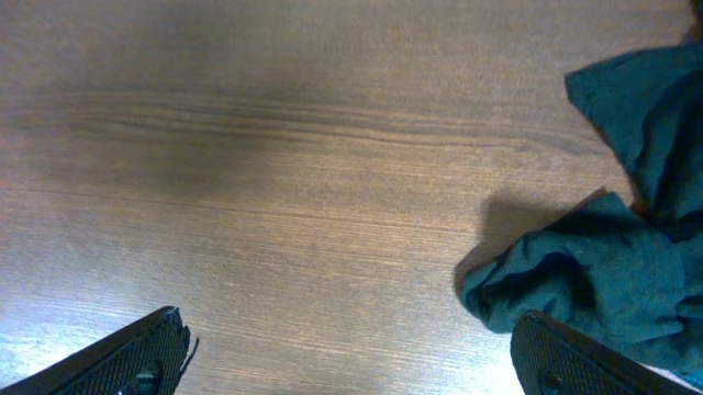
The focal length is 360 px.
the navy garment seen at (x=604, y=270) distance along gripper axis ... 11.2 centimeters
the navy garment seen at (x=604, y=270) lateral offset ... right: 16.1 centimeters
